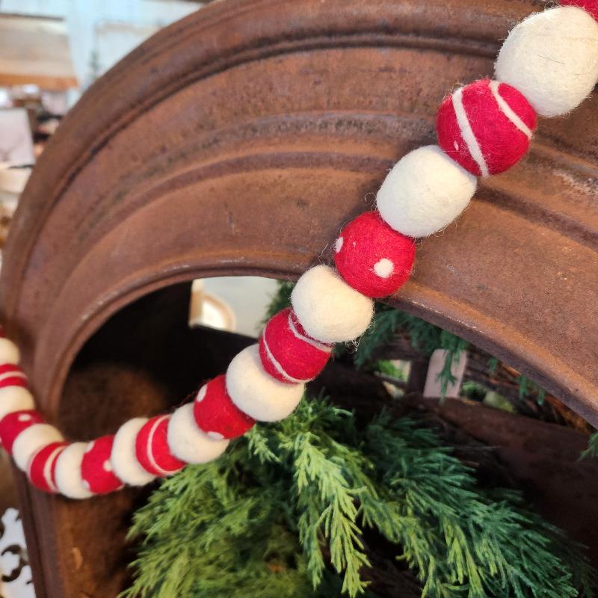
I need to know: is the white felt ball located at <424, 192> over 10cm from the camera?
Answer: Yes.
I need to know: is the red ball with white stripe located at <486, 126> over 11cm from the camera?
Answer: Yes.
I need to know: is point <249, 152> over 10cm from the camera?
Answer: Yes.
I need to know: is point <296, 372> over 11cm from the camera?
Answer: Yes.
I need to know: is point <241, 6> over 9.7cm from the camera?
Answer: Yes.
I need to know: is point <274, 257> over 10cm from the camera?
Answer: Yes.
